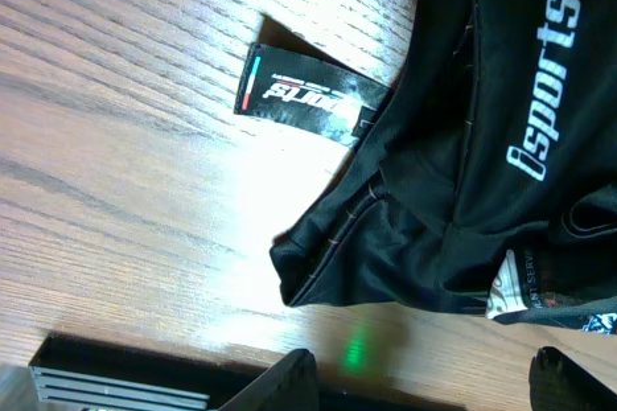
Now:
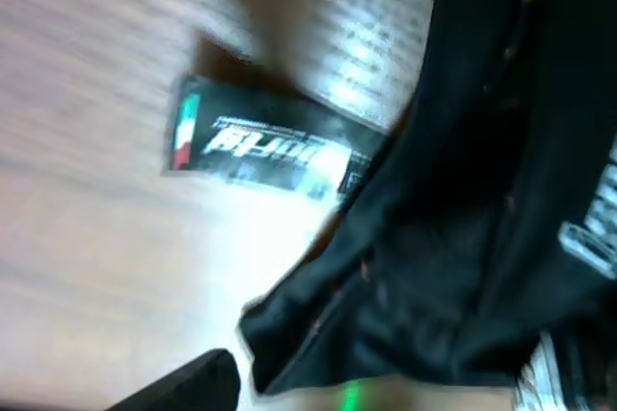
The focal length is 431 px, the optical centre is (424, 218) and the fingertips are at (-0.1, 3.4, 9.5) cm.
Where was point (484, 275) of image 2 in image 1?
[455, 187]
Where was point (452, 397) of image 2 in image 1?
[439, 330]
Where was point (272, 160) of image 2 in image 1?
[305, 109]
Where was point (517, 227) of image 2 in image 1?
[474, 143]
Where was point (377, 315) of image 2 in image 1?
[379, 238]
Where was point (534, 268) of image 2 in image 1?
[489, 179]
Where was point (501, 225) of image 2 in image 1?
[464, 145]
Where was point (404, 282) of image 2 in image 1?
[401, 201]
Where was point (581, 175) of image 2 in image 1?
[515, 105]
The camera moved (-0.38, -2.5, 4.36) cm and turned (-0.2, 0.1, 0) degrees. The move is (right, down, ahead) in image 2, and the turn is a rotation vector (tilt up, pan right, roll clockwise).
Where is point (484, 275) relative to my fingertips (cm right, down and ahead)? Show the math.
In image 1: (455, 187)
Lens distortion: small
Corrected for the turn = (455, 187) rotated by (0.2, -0.1, 0) degrees = (454, 185)
Shift in y = 185 - 275 = -90 px
Pixels from centre = 185 - 218 = -33 px
Depth = (focal length × move down - pixels from centre × move ahead) / shift = (431 × (-2.5) - (-33) × 4.36) / (-90) = (-1077.5 - (-143.88)) / (-90) = -933.62 / (-90) = 10.4 cm
Right of the camera = (x - centre x) × depth / focal length = (484 - 424) × 10.4 / 431 = 1.4 cm
Down from the camera = (y - centre y) × depth / focal length = (275 - 218) × 10.4 / 431 = 1.4 cm
Offset = (right, down, depth) - fingertips = (1.4, 1.4, 10.4) - (-0.1, 3.4, 9.5) = (1.5, -2.0, 0.9) cm
If I closed now, would that point be between the fingertips? no
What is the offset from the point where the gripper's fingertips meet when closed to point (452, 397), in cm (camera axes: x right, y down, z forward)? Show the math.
In image 1: (439, 330)
Lens distortion: small
Corrected for the turn = (439, 330) rotated by (0.2, -0.1, 0) degrees = (438, 328)
Shift in y = 328 - 397 = -69 px
Pixels from centre = 328 - 218 = 110 px
Depth = (focal length × move down - pixels from centre × move ahead) / shift = (431 × (-2.5) - 110 × 4.36) / (-69) = (-1077.5 - 479.6) / (-69) = -1557.1 / (-69) = 22.6 cm
Right of the camera = (x - centre x) × depth / focal length = (452 - 424) × 22.6 / 431 = 1.5 cm
Down from the camera = (y - centre y) × depth / focal length = (397 - 218) × 22.6 / 431 = 9.4 cm
Offset = (right, down, depth) - fingertips = (1.5, 9.4, 22.6) - (-0.1, 3.4, 9.5) = (1.6, 6.0, 13.1) cm
If I closed now, would that point be between the fingertips? no
